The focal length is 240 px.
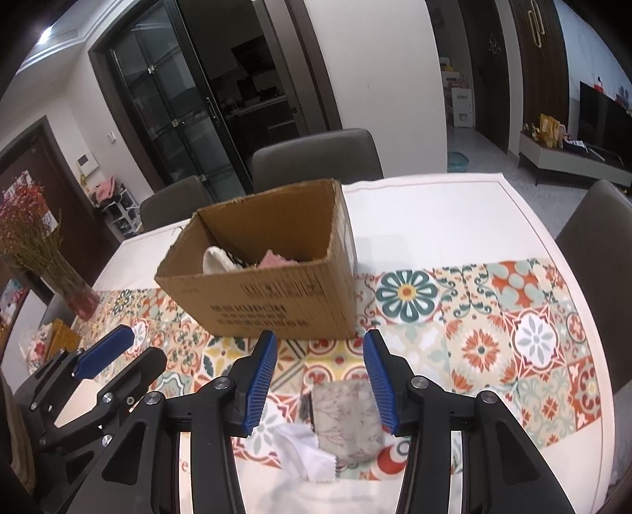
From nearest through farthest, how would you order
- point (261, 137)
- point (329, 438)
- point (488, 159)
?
point (329, 438)
point (488, 159)
point (261, 137)

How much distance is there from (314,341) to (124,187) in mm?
2276

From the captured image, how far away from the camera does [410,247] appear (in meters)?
0.386

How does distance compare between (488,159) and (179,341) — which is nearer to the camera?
(179,341)

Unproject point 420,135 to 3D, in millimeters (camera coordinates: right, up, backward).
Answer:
(558, 764, -1118)

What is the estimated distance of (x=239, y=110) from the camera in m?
2.778

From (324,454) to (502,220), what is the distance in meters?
0.481

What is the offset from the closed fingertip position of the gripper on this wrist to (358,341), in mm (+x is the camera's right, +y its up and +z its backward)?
(49, -53, -173)

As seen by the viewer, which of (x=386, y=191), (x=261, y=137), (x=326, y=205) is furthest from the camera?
(x=261, y=137)

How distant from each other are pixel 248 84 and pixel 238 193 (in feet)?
7.988

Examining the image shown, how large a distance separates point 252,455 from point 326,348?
0.568 ft

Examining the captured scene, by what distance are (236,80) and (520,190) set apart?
3838 mm

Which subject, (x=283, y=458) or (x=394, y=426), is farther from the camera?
(x=283, y=458)

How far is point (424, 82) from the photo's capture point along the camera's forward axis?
34.65 inches

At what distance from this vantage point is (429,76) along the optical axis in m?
0.845

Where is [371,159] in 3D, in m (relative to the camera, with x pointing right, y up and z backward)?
(0.136, 0.296, -0.581)

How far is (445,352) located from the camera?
0.258 m

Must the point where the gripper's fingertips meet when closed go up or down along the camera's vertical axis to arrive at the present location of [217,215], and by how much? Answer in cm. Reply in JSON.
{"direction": "up", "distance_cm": 12.6}

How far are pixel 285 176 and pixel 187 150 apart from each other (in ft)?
4.347

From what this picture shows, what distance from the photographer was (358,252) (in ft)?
1.345

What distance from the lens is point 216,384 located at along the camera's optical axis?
74 millimetres

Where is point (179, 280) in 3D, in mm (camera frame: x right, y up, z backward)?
(-160, -10, -245)

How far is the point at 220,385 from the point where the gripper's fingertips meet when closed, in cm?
6.6

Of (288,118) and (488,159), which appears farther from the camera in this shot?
(288,118)

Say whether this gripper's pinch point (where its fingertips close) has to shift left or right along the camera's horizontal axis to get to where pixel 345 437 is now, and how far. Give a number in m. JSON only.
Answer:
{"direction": "right", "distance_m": 0.025}

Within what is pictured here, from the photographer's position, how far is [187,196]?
0.721 metres

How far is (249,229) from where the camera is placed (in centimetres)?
36.4
